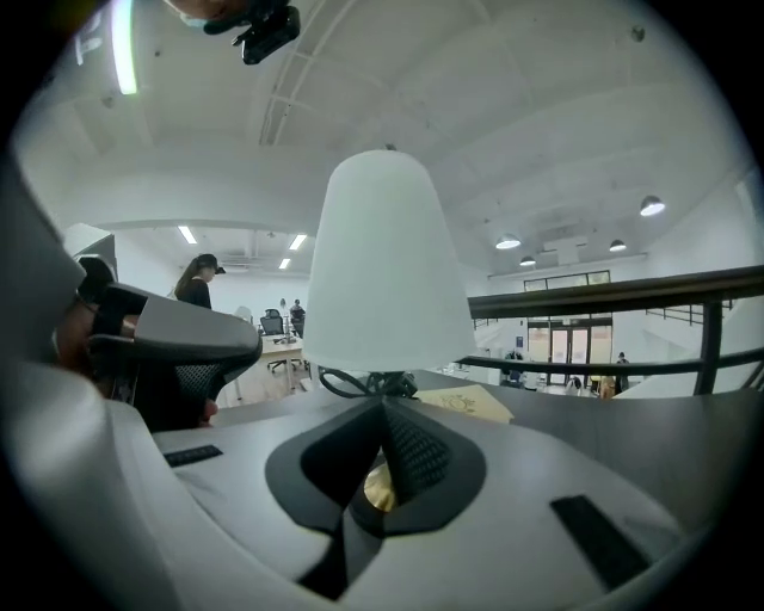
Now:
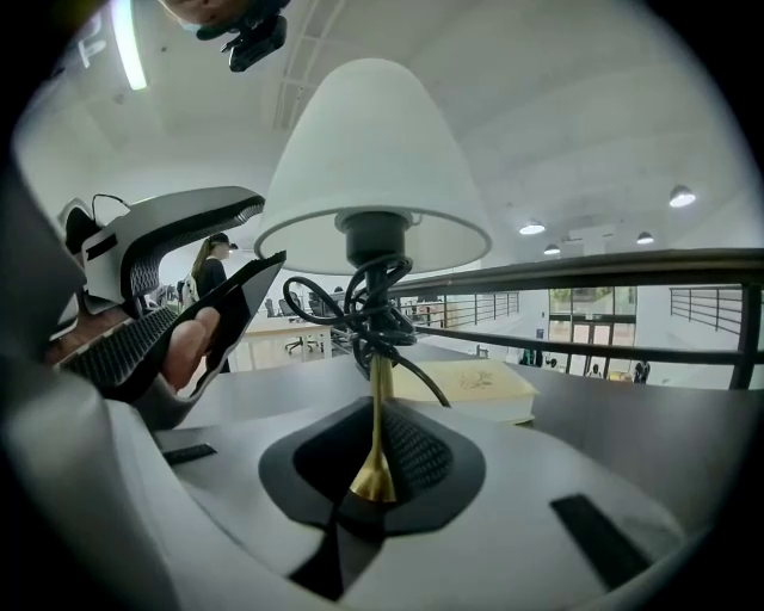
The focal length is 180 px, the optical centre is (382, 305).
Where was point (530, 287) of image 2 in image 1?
[507, 316]
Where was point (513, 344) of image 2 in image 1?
[493, 365]
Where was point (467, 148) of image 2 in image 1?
[446, 168]
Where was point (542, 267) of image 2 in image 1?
[518, 299]
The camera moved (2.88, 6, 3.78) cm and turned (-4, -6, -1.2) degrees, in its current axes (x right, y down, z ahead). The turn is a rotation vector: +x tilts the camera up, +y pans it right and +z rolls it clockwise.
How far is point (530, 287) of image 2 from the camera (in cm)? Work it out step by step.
In image 1: (507, 316)
Lens distortion: too large to triangulate
Depth by eye ≈ 41.4 cm
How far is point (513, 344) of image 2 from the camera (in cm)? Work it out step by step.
In image 1: (493, 365)
Lens distortion: too large to triangulate
Depth by eye ≈ 48.4 cm
